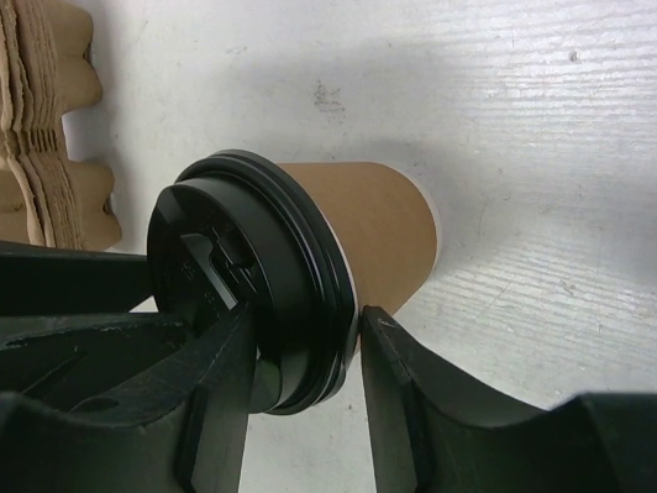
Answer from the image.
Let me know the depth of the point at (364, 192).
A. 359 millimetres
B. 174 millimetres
B

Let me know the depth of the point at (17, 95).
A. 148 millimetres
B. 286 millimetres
B

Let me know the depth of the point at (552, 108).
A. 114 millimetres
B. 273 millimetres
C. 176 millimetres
C

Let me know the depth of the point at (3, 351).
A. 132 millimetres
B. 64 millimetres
A

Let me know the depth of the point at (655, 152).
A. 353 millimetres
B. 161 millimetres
B

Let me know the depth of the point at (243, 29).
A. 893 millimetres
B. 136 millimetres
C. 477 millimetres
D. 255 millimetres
D

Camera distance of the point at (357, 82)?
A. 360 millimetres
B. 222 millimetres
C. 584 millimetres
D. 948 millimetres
B

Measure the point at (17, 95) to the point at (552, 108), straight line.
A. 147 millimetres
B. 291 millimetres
B

